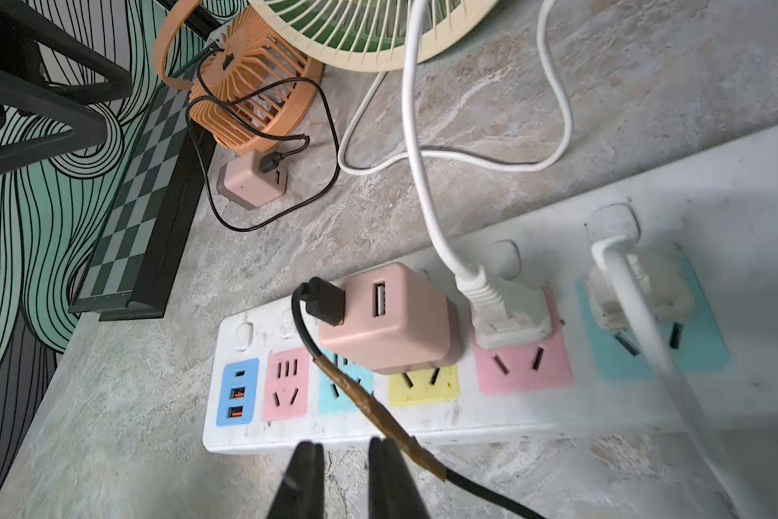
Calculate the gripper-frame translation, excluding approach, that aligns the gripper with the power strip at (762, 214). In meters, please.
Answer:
right by 0.135 meters / up by 0.030 meters
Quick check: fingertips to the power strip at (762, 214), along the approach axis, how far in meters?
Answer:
about 0.059 meters
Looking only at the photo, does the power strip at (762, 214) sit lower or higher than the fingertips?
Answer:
higher
